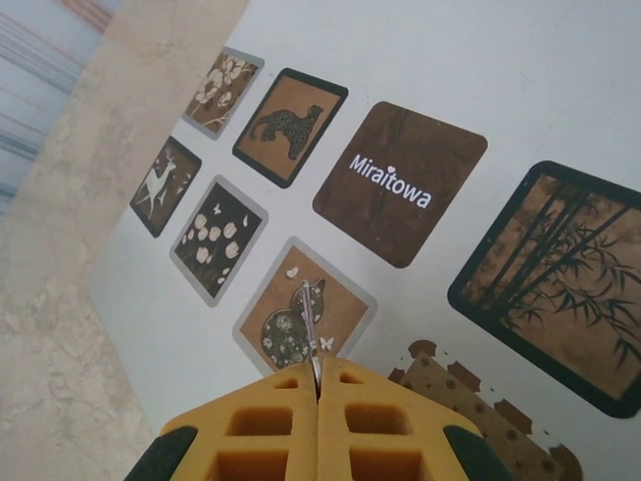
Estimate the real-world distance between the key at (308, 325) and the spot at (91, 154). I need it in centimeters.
About 43.8 centimeters
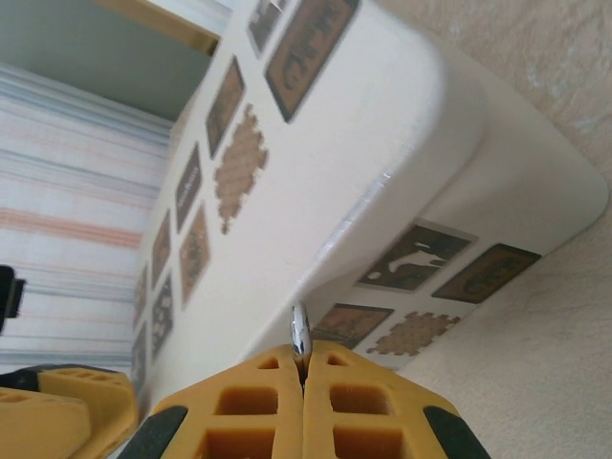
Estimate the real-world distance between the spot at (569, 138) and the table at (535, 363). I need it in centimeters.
About 7.6 centimeters
